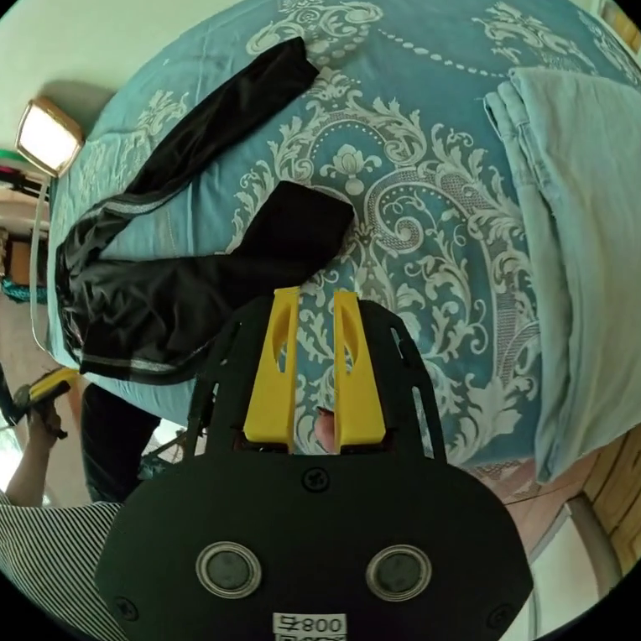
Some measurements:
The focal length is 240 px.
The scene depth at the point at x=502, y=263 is 19 cm.
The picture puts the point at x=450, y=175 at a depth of 19 cm.
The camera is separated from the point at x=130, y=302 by 36 cm.
